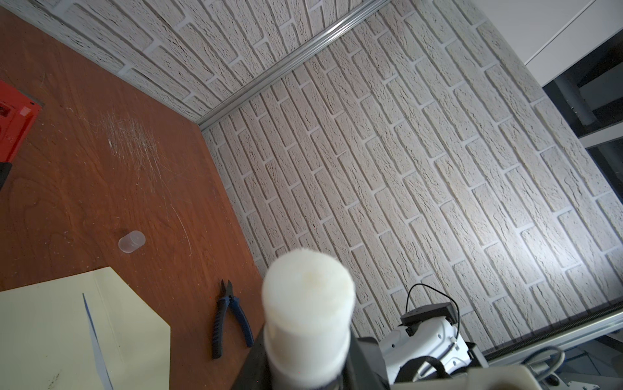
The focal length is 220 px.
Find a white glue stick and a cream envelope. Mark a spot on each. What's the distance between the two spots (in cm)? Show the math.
White glue stick: at (316, 301), depth ≈ 5.3 cm
Cream envelope: at (50, 343), depth ≈ 22.9 cm
Difference in the image plane ≈ 29.4 cm
Depth difference = 22.9 - 5.3 = 17.6 cm
Straight-line distance = √(difference in the image plane² + depth difference²) = √(29.4² + 17.6²) = 34.3 cm
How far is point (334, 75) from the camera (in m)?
0.73
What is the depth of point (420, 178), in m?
0.65
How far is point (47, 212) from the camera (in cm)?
27.7
